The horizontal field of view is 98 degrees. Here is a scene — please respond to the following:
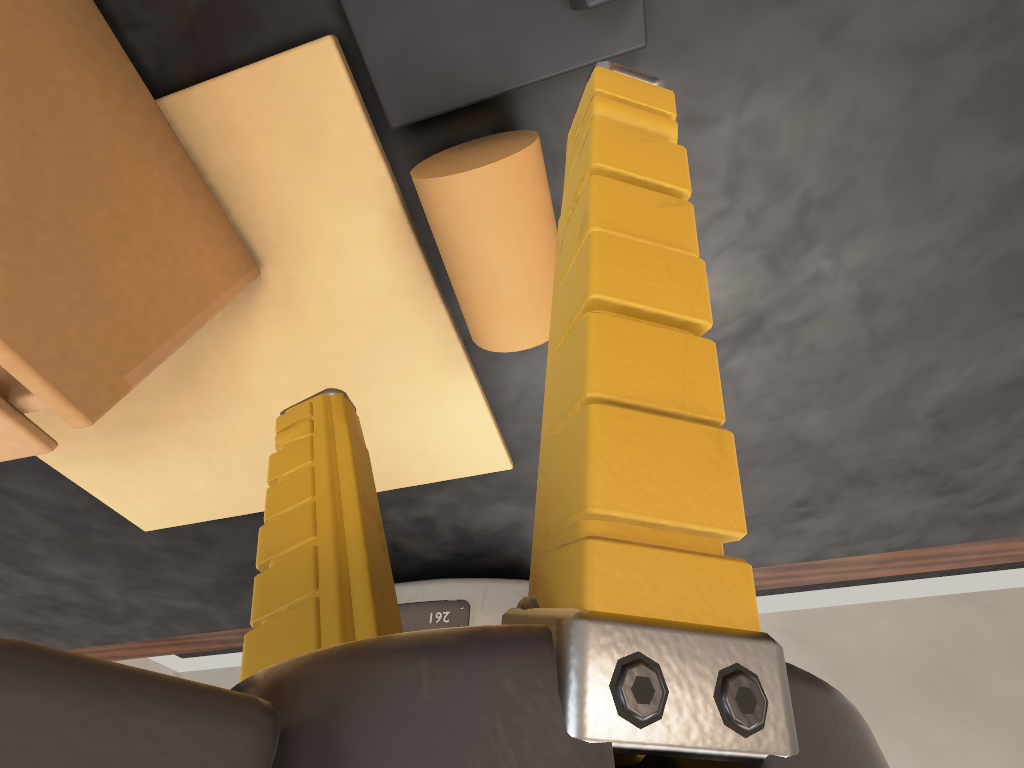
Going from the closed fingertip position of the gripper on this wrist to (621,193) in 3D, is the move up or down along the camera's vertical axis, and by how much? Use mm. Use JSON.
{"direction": "up", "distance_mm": 20}

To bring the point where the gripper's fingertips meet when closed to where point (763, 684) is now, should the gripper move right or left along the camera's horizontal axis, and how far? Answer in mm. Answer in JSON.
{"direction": "right", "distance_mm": 17}

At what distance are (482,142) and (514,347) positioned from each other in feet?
0.33

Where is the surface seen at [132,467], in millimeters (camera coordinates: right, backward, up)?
(-322, -376, -71)

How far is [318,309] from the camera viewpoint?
0.907 feet

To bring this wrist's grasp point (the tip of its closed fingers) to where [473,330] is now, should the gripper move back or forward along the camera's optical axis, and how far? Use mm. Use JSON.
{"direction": "forward", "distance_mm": 96}

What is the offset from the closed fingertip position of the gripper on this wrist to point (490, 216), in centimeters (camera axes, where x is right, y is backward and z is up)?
(-1.2, -4.6, 6.4)

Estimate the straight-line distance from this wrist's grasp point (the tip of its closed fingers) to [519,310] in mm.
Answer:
81

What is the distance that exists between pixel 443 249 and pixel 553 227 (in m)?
0.05

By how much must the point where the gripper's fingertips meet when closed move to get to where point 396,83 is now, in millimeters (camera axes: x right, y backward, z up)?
(-55, -56, 127)

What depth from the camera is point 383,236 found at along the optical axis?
0.808 ft

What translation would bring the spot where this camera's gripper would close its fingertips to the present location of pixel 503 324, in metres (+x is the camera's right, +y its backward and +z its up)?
(-0.007, -0.081, 0.023)

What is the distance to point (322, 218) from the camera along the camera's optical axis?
240 millimetres

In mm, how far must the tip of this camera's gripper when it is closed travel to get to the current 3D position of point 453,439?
222

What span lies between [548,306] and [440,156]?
3.46 inches

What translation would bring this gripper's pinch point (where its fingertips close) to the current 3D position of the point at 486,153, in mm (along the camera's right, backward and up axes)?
(-14, -50, 92)

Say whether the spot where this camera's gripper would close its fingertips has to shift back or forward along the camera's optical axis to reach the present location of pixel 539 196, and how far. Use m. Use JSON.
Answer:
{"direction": "forward", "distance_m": 0.054}

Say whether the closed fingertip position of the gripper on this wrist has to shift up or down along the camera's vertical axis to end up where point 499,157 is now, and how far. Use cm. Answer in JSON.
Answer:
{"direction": "up", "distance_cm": 8.5}

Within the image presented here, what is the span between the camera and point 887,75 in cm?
20.4

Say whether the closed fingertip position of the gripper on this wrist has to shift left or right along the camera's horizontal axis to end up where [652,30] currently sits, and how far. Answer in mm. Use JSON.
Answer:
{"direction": "right", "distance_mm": 58}
